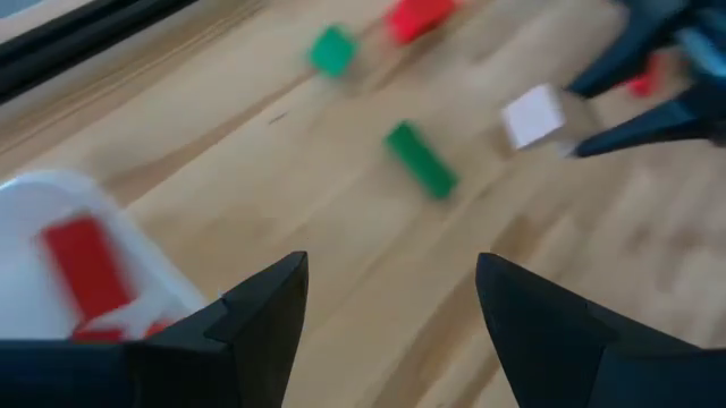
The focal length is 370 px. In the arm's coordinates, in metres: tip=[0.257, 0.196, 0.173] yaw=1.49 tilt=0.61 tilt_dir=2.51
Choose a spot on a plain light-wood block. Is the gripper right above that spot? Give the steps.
Plain light-wood block: pixel (550, 115)
Where the gripper would land: (294, 269)
Error right in the picture ≈ 0.121 m
Error up in the picture ≈ 0.087 m
Picture right, in the arm's axes = (cos(yaw), sin(yaw)) = (cos(1.49), sin(1.49)) = (0.081, 0.997)
Picture up, in the arm's axes = (-sin(yaw), cos(yaw)) = (-0.997, 0.081)
Move = error right * picture right + error up * picture up = 0.121 * (0.081, 0.997) + 0.087 * (-0.997, 0.081) = (-0.077, 0.128) m
New position = tip + move = (0.257, 0.196) + (-0.077, 0.128) = (0.180, 0.324) m
Length of the move = sqrt((-0.077)^2 + 0.128^2) = 0.149 m
Lined up (within 0.02 m)? 0.149 >= 0.02, so no
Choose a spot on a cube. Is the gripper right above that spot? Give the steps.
Cube: pixel (334, 50)
Where the gripper would land: (294, 269)
Error right in the picture ≈ 0.024 m
Error up in the picture ≈ 0.177 m
Picture right, in the arm's axes = (cos(yaw), sin(yaw)) = (cos(1.49), sin(1.49)) = (0.081, 0.997)
Picture up, in the arm's axes = (-sin(yaw), cos(yaw)) = (-0.997, 0.081)
Move = error right * picture right + error up * picture up = 0.024 * (0.081, 0.997) + 0.177 * (-0.997, 0.081) = (-0.175, 0.038) m
New position = tip + move = (0.257, 0.196) + (-0.175, 0.038) = (0.082, 0.234) m
Length of the move = sqrt((-0.175)^2 + 0.038^2) = 0.179 m
Lined up (within 0.02 m)? 0.179 >= 0.02, so no
